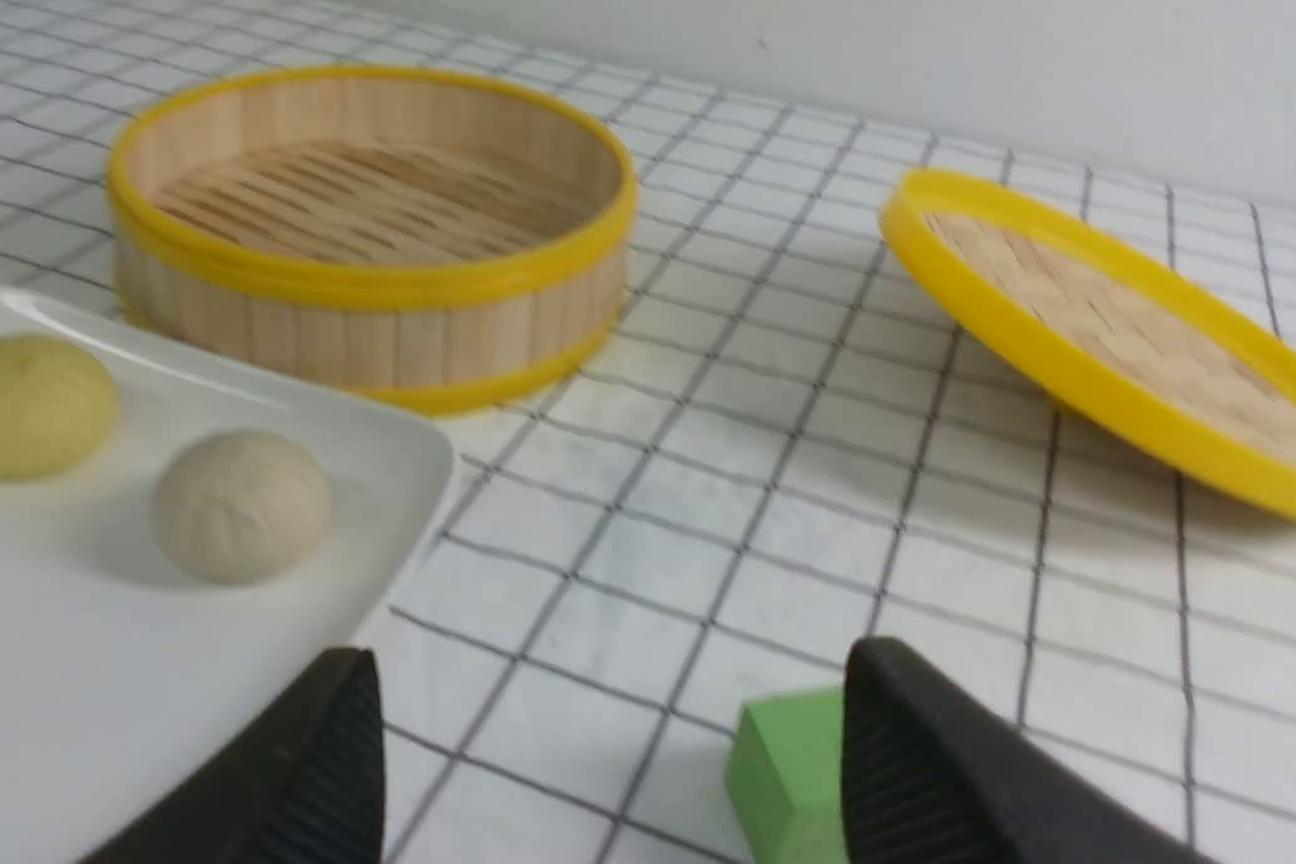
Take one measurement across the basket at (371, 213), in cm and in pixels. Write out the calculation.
Actual span ≈ 20.2 cm
Opposite edges: (111, 201), (623, 265)
Span in pixels = √((623 - 111)² + (265 - 201)²) = 516 px
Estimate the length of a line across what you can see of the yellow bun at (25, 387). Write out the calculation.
Actual span ≈ 4.9 cm
Opposite edges: (25, 335), (25, 479)
Span in pixels = 479 - 335 = 144 px
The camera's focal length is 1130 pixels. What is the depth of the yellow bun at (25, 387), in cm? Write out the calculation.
Depth = focal length × actual span / span in pixels = 1130 × 4.9 / 144 = 38.5 cm
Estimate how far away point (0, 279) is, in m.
0.501
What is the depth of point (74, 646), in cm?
32.8
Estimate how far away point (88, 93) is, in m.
0.685
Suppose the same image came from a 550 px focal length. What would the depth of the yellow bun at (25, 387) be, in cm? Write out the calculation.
Depth = focal length × actual span / span in pixels = 550 × 4.9 / 144 = 18.7 cm
